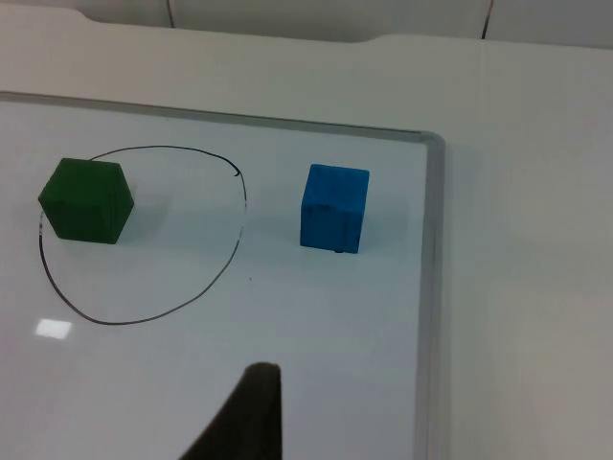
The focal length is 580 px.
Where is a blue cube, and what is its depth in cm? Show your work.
Location: (334, 208)
Edge pixels: (327, 249), (338, 167)
Span in the image = sqrt((338 - 327)^2 + (249 - 167)^2) = 83 px
True span ≈ 6.9 cm
Depth = focal length * true span / span in the image = 580 * 6.9 / 83 = 48.2 cm
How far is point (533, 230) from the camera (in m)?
0.51
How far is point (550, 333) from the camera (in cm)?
44.4
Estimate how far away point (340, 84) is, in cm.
66.3
